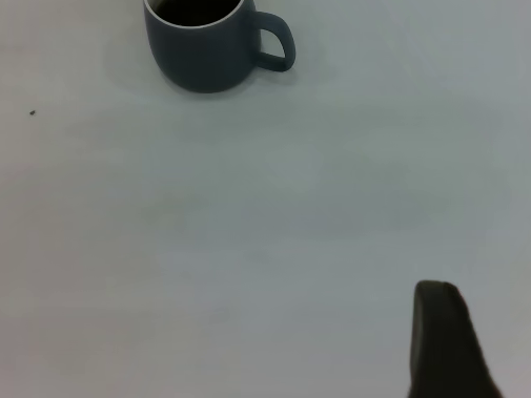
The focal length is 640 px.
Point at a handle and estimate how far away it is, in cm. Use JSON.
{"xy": [269, 22], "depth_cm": 53.7}
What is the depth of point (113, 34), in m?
0.581
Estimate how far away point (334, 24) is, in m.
0.591
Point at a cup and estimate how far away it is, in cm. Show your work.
Pixel: (208, 57)
Endpoints: (148, 40), (254, 7)
Apparent size = √((254 - 148)² + (40 - 7)²) = 111 px
Real size ≈ 9.1 cm
Depth = focal length · real size / apparent size = 640 · 9.1 / 111 = 52.5 cm
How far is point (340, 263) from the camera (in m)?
0.487
